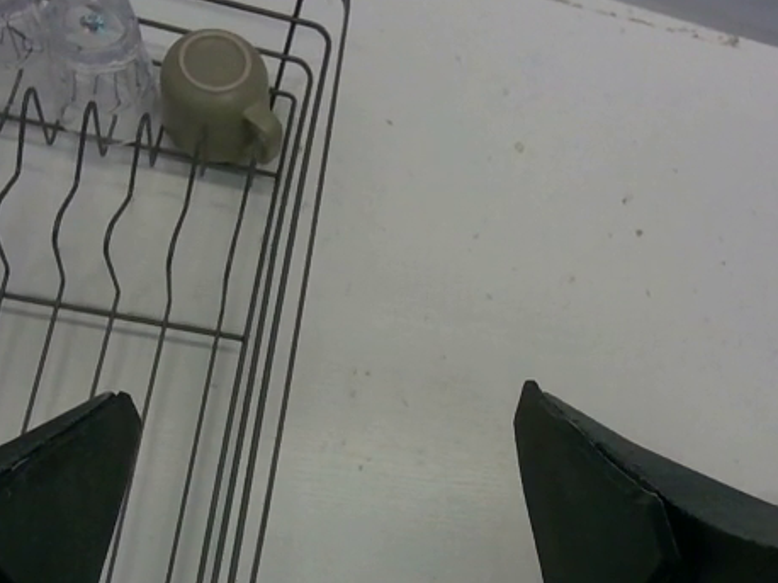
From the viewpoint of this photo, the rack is 15.4 in away.
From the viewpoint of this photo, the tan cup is 14.3 in away.
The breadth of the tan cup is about 2.3 in.
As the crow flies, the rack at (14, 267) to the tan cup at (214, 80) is 6.4 in.
